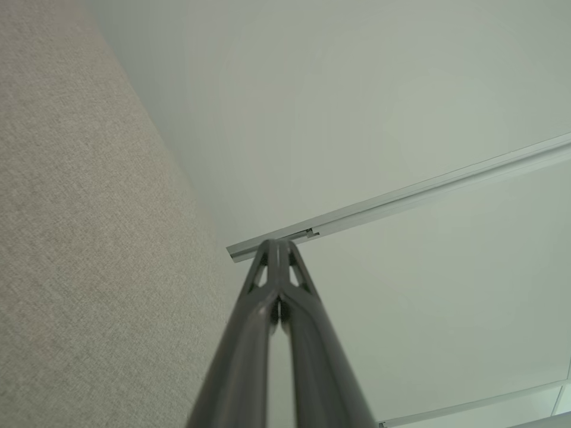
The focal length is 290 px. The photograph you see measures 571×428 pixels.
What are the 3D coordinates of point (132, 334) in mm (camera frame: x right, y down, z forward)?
(-106, 84, 201)

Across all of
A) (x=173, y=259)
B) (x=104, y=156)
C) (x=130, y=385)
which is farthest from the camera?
(x=173, y=259)

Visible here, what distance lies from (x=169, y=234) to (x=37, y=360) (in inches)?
5.93

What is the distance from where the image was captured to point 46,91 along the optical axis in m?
0.193

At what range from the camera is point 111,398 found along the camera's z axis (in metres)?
0.173

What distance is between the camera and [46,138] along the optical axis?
0.596 feet

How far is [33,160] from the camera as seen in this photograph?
6.65 inches

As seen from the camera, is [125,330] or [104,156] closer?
[125,330]

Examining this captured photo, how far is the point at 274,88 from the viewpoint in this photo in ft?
1.898

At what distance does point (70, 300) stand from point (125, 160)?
13.1 cm

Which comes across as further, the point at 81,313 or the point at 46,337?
the point at 81,313

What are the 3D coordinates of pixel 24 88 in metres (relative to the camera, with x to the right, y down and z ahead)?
(-0.167, -0.080, 0.176)

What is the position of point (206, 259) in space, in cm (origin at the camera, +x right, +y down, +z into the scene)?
(-9.1, 5.3, 33.6)

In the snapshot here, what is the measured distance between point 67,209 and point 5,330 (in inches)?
3.02

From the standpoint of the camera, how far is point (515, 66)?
0.553 meters

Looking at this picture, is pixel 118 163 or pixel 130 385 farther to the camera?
pixel 118 163

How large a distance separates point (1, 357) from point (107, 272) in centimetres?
7.5

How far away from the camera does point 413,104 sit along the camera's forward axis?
0.591 m

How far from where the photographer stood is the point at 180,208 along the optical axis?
31.8 centimetres

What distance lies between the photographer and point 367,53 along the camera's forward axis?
55.1 cm

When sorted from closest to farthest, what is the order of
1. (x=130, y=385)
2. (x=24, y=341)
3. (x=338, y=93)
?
(x=24, y=341), (x=130, y=385), (x=338, y=93)

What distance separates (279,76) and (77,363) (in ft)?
1.807

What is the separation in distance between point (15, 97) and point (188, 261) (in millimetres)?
191
